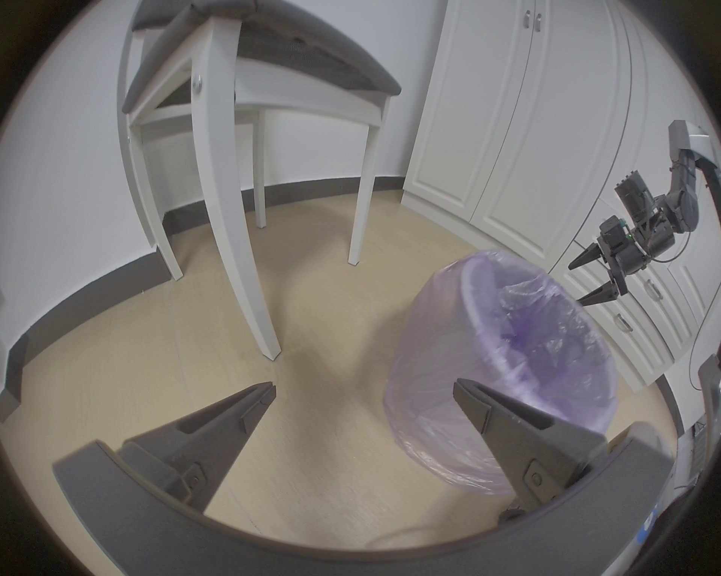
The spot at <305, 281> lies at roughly 0.470 m from the camera.
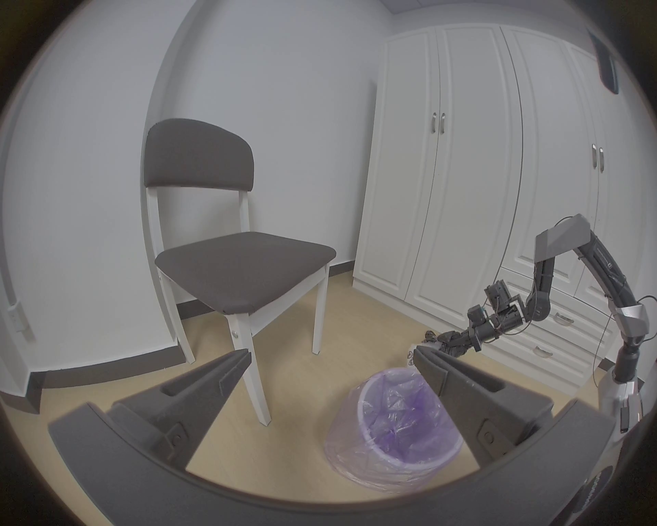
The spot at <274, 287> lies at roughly 0.280 m from the camera.
